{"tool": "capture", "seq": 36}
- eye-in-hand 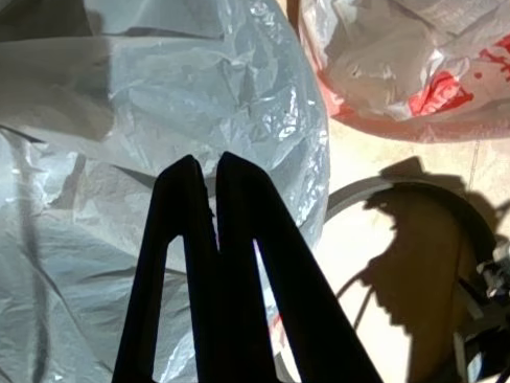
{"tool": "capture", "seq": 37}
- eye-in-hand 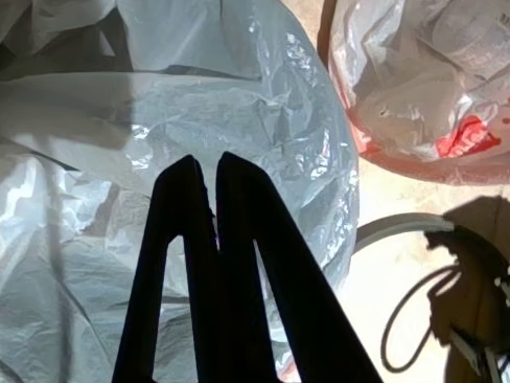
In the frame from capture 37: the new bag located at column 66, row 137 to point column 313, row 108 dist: 0.119 m.
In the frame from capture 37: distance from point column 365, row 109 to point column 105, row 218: 0.277 m.
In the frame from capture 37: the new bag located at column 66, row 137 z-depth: 0.323 m.
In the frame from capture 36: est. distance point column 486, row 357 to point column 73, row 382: 0.352 m.
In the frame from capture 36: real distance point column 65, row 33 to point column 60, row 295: 0.132 m.
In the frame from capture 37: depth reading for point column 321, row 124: 0.308 m.
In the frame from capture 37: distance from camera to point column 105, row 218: 0.350 m.
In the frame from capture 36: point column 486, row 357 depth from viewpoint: 0.552 m.
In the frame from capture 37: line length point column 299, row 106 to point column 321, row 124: 0.014 m.
